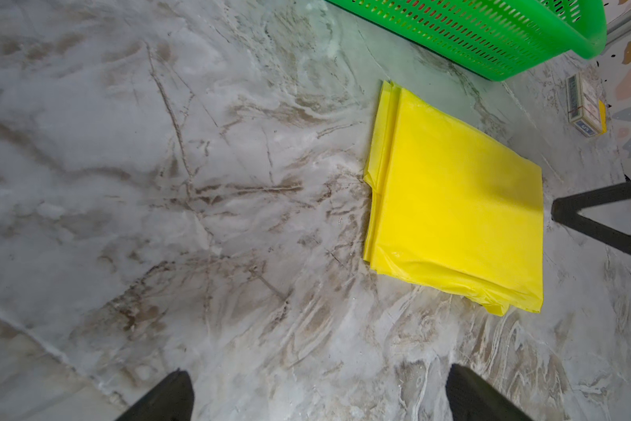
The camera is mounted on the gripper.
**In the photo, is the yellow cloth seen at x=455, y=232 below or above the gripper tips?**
Above.

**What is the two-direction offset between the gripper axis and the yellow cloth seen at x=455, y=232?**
12.9 cm right and 3.0 cm down.

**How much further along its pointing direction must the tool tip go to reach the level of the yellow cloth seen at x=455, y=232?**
16.4 cm.

